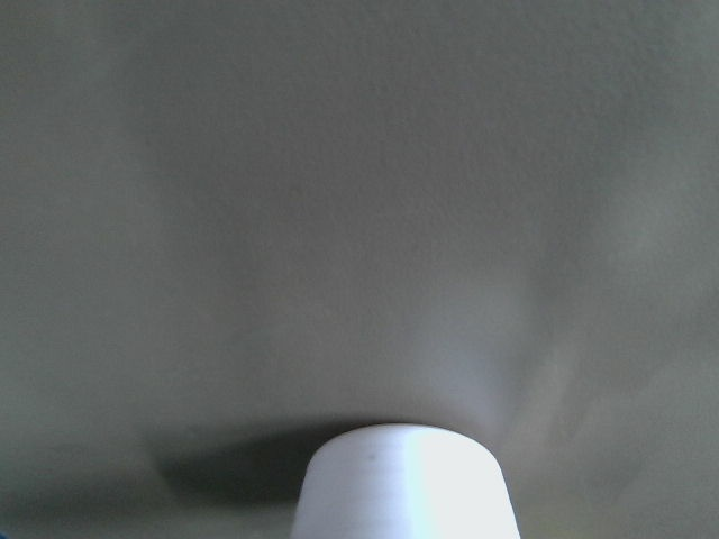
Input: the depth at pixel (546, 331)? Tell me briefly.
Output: Close to 11.7 centimeters.
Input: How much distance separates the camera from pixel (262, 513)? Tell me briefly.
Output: Estimated at 20.0 centimeters.
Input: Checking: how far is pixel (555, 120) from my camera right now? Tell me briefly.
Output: I'd estimate 8.2 centimeters.
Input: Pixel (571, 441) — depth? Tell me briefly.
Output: The camera is 15.2 centimeters from pixel (571, 441).
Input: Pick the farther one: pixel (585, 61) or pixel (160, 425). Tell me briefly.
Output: Farther: pixel (160, 425)
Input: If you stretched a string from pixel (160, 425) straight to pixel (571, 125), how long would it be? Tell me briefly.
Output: ~13.6 centimeters
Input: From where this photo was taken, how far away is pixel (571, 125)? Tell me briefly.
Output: 8.2 centimeters from the camera.
